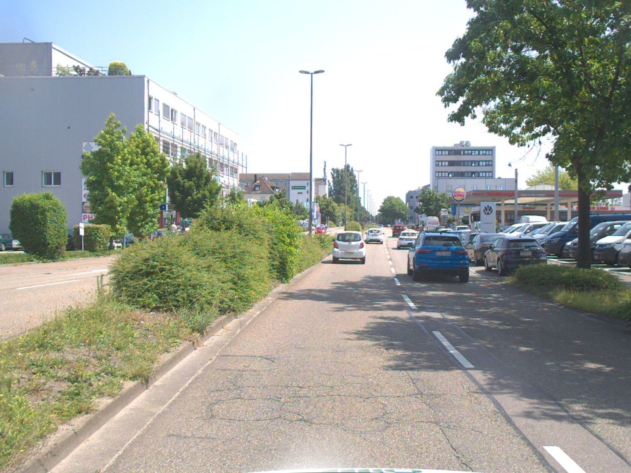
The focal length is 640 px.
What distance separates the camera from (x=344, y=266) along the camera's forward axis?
2918cm

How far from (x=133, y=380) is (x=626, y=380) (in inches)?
208

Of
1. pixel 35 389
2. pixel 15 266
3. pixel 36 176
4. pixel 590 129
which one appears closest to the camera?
pixel 35 389

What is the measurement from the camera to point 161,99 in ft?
203

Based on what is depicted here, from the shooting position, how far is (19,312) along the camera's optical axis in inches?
430

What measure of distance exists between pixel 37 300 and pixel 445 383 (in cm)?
931

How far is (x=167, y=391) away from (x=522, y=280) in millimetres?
15668

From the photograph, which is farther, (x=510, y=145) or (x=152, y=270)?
(x=510, y=145)

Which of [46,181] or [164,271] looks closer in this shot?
[164,271]

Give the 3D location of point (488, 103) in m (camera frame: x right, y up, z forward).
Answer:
(6.23, 4.59, 22.74)

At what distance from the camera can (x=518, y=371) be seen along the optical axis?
7549 mm

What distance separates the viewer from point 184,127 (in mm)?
69776

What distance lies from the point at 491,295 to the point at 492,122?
8407 millimetres

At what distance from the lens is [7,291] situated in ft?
50.6

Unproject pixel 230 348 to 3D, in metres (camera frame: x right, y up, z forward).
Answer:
(-1.15, -1.45, 8.67)

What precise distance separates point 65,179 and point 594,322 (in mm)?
54923

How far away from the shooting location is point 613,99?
16.4m

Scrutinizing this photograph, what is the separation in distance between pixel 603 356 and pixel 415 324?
11.5 feet

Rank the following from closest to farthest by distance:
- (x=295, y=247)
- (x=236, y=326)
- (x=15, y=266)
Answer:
(x=236, y=326) < (x=295, y=247) < (x=15, y=266)

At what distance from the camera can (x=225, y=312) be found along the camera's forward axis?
1110 cm

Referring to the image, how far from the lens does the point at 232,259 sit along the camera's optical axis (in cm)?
1187

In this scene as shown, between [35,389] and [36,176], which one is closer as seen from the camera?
[35,389]

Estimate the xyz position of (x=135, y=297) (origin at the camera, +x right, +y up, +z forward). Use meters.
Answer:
(-2.70, -0.87, 9.65)
